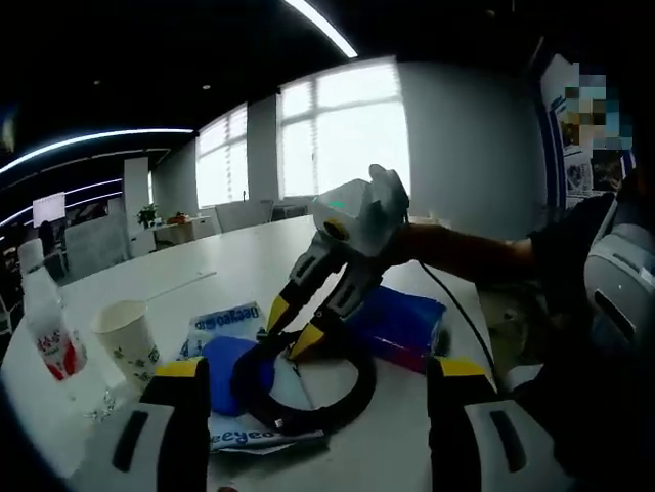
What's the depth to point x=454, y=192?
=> 6.0 feet
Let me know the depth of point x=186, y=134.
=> 12.4 feet
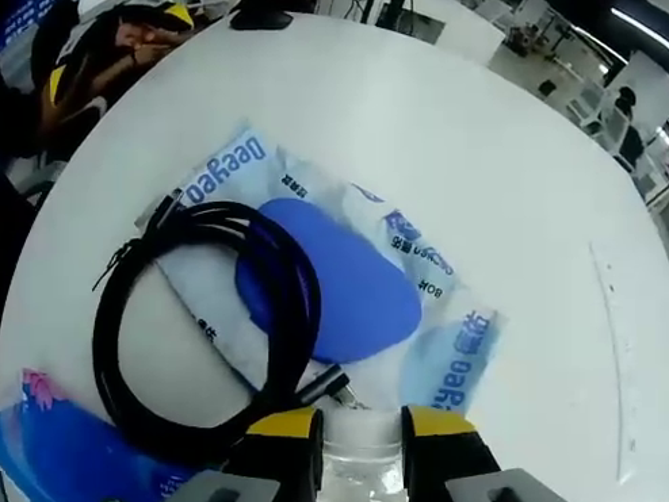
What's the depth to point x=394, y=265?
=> 0.5 feet
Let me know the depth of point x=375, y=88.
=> 1.0 feet
